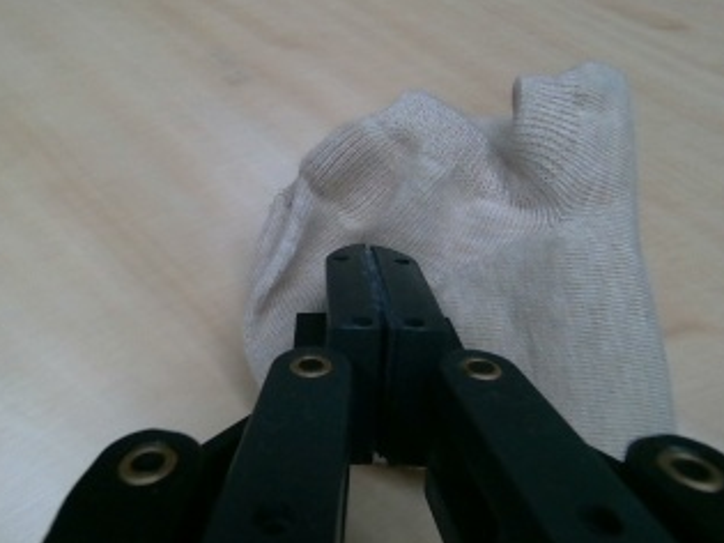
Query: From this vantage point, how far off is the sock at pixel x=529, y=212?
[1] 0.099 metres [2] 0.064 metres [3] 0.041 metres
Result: 1
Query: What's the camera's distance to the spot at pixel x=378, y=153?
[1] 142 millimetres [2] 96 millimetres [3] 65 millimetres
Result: 2
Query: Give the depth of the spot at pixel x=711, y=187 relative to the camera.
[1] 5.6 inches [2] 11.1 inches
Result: 1
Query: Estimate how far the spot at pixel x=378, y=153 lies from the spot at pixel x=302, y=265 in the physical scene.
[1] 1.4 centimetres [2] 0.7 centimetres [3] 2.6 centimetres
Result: 3
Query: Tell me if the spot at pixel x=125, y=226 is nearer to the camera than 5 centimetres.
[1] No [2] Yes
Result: 1
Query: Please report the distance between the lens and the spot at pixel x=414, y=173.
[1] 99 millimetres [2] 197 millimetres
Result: 1
